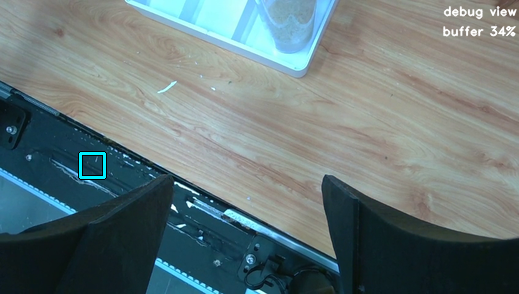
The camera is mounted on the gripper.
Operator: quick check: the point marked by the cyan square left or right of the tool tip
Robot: Left.
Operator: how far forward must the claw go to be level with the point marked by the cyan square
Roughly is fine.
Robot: 6 in.
